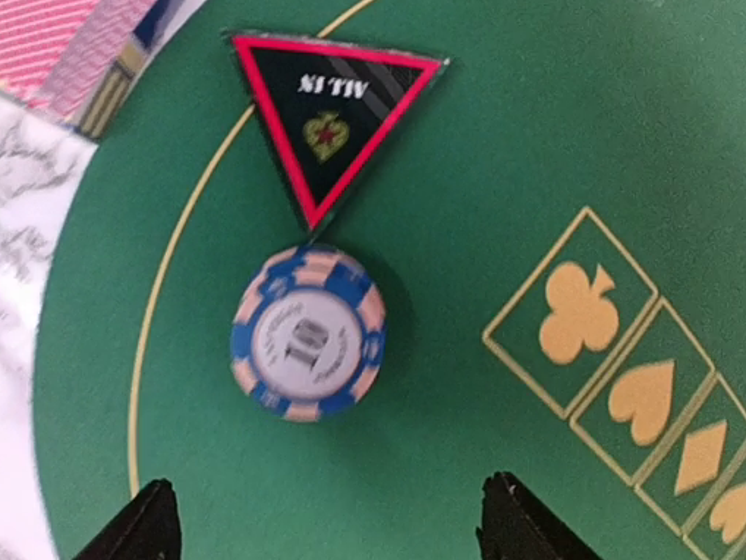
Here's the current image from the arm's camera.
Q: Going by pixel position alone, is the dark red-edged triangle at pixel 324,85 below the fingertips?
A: No.
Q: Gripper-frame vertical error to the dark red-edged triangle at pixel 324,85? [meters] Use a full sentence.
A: In the tool frame, the up-or-down offset from the tool line to the dark red-edged triangle at pixel 324,85 is 0.069 m up.
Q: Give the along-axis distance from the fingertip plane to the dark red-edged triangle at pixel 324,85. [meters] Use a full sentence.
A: In the gripper's forward direction, the gap from the tips to the dark red-edged triangle at pixel 324,85 measures 0.082 m.
